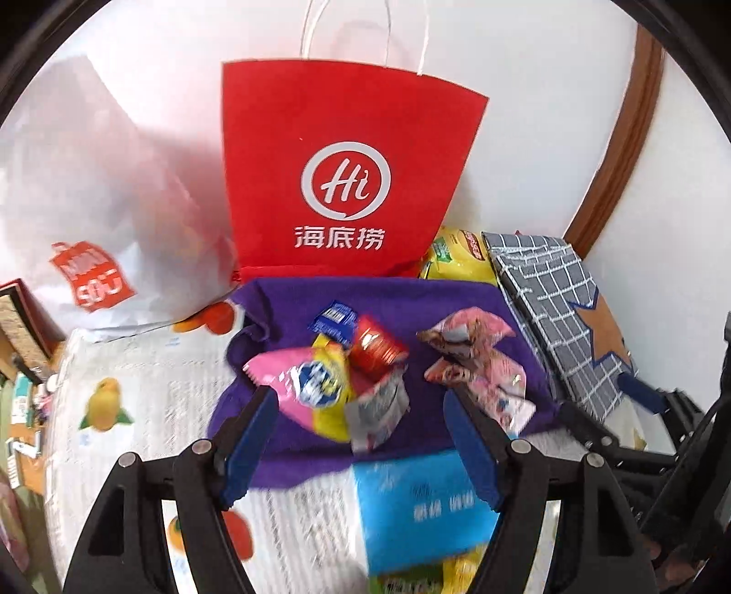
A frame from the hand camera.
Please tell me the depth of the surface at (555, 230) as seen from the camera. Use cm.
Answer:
51.8 cm
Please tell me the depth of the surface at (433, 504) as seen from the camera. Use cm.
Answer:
16.4 cm
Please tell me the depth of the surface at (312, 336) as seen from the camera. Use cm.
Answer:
31.0 cm
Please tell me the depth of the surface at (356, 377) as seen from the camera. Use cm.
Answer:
24.4 cm
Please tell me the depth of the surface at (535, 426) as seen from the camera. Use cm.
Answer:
25.0 cm
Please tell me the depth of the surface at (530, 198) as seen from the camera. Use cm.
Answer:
43.8 cm
